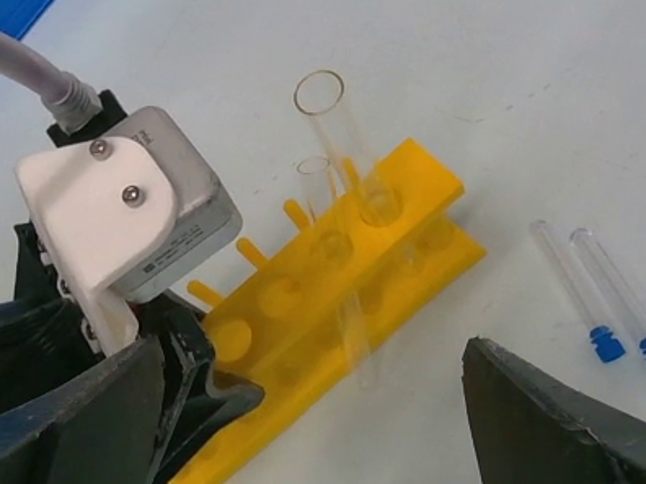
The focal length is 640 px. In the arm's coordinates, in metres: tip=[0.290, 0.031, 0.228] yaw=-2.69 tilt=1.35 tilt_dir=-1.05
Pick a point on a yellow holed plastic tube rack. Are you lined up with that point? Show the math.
Yellow holed plastic tube rack: at (274, 336)
Going straight down, the gripper lands at: (442, 479)
Offset right in the picture ~ -0.062 m
Offset up in the picture ~ 0.058 m
Picture right, in the arm's axes = (cos(yaw), sin(yaw)) = (cos(-2.69), sin(-2.69)) = (-0.900, -0.436)
Picture up, in the arm's axes = (-sin(yaw), cos(yaw)) = (0.436, -0.900)
Move = offset right * picture right + offset up * picture up = -0.062 * (-0.900, -0.436) + 0.058 * (0.436, -0.900) = (0.081, -0.025) m
Goal = tip + move = (0.290, 0.031) + (0.081, -0.025) = (0.371, 0.006) m
Distance to move = sqrt(0.081**2 + (-0.025)**2) = 0.085 m
Lined up (within 0.02 m)? 0.085 >= 0.02, so no
